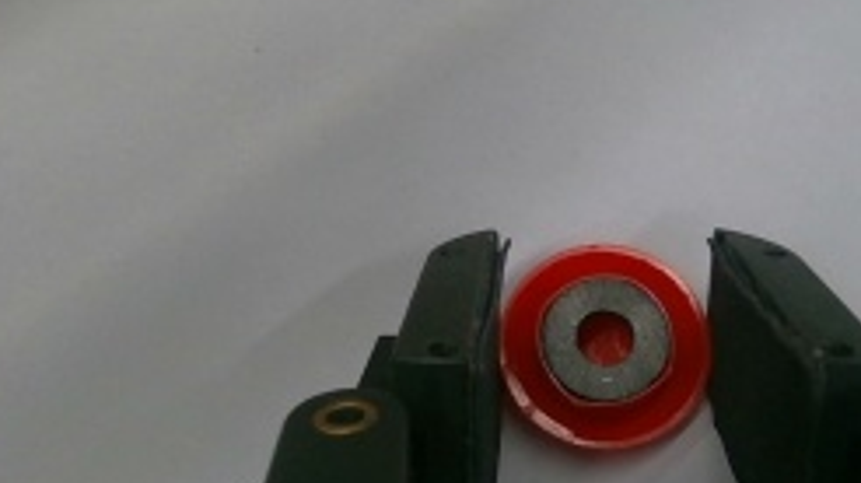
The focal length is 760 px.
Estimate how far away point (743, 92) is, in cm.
12.9
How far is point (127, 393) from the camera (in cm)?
11.0
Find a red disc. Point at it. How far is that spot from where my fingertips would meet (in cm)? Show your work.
Where the fingertips would meet: pixel (590, 302), depth: about 11.4 cm
Red disc: pixel (603, 425), depth: about 9.5 cm
Ahead = object depth - fingertip depth = 9.5 - 11.4 = -1.9 cm
Right of the fingertips: about 0.0 cm
Down from the fingertips: about 1.4 cm
Distance = sqrt(ahead^2 + right^2 + down^2) = sqrt((-1.9)^2 + 0.0^2 + 1.4^2) = 2.4 cm
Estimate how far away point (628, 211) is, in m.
0.121
